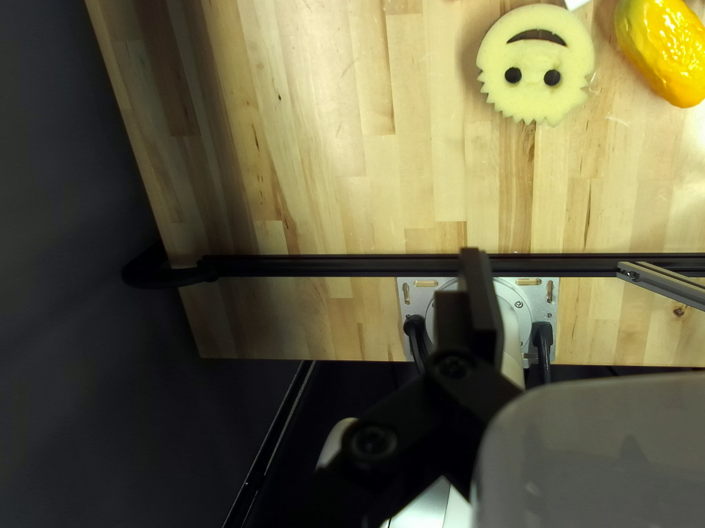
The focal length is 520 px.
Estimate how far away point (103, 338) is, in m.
0.578
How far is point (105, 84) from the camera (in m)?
0.566
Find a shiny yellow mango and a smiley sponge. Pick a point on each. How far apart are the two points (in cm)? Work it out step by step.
Shiny yellow mango: at (666, 43), depth ≈ 42.8 cm
Smiley sponge: at (535, 48), depth ≈ 45.2 cm
Gap across the image ≈ 10.2 cm
Depth gap = 45.2 - 42.8 = 2.4 cm
Distance = √(gap across the image² + depth gap²) = √(10.2² + 2.4²) = 10.5 cm
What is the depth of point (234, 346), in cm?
69.9
